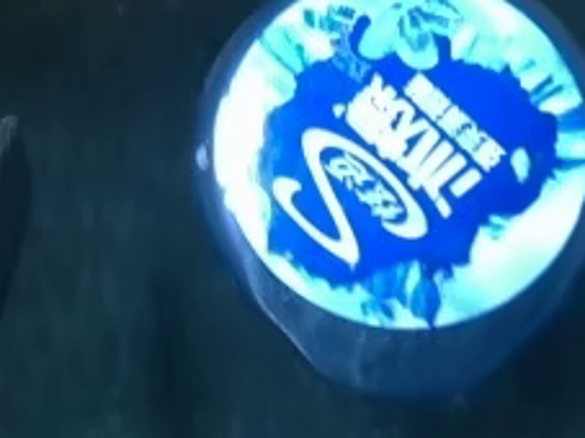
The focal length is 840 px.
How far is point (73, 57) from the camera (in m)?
0.17
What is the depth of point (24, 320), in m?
0.17
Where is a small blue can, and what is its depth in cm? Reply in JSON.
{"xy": [408, 155], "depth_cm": 8.7}
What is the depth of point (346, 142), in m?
0.09
